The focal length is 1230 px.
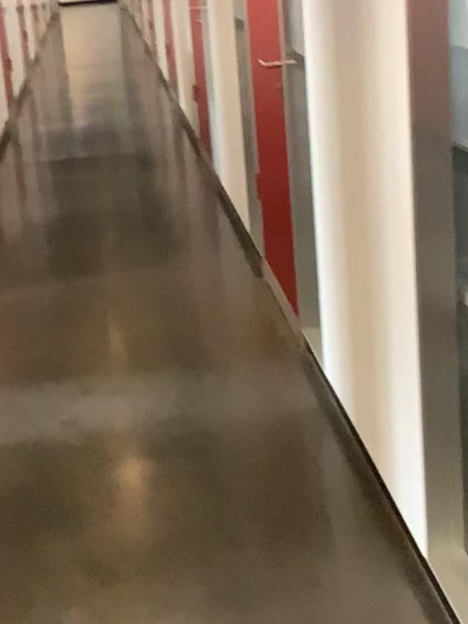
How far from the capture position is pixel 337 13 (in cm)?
296

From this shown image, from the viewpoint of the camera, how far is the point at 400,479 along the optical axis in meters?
3.24

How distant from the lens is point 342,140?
3.11 meters

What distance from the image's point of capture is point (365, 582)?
302cm

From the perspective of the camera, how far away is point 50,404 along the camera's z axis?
4337mm

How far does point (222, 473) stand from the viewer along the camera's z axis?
3.70 meters

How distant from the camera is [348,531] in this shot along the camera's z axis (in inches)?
129

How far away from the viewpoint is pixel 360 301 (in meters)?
3.28

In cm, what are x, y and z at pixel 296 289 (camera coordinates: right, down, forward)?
(24, -9, 471)

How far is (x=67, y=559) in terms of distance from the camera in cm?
324
